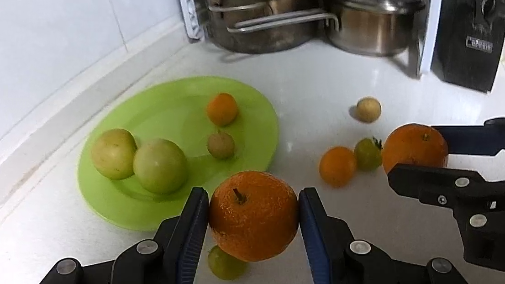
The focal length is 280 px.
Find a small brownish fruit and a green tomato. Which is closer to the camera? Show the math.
Small brownish fruit: at (220, 145), depth ≈ 26.0 cm
Green tomato: at (367, 153), depth ≈ 23.3 cm
Depths: 23.3 < 26.0
Closer to the camera: green tomato
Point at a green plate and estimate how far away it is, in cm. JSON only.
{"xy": [256, 104], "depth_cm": 31.2}
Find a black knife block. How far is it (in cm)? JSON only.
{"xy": [479, 13], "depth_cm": 25.6}
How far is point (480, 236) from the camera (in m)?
0.067
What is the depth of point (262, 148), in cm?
26.2
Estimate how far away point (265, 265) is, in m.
0.190
